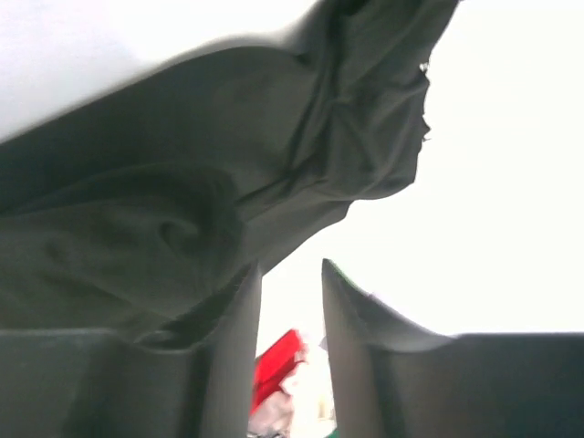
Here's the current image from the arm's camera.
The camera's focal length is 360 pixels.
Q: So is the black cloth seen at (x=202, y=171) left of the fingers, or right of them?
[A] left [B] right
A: A
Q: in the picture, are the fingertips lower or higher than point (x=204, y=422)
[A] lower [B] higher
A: B
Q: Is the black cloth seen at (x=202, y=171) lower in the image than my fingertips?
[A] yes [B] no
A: B
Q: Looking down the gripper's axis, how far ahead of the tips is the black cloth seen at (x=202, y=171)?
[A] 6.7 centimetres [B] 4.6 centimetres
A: A
